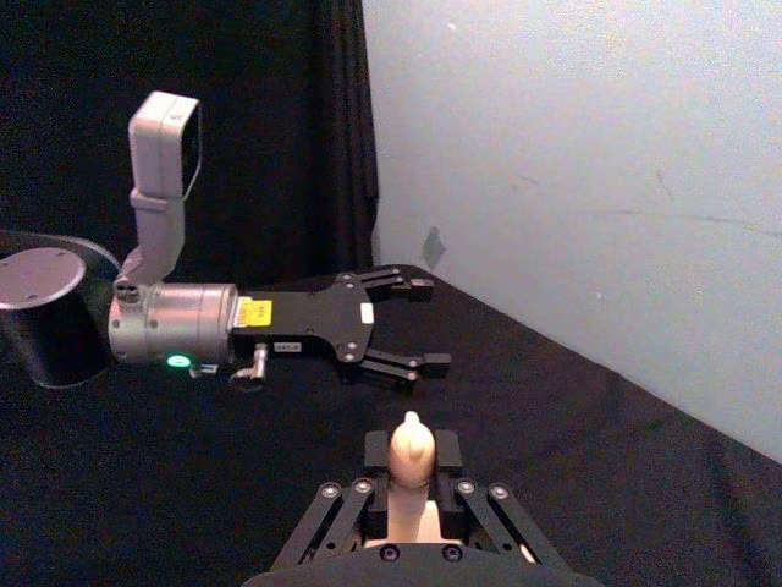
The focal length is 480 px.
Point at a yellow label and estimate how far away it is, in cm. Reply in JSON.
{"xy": [253, 312], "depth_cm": 33.2}
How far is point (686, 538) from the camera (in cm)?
31.3
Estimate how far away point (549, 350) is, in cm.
55.6
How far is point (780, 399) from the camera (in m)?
0.375
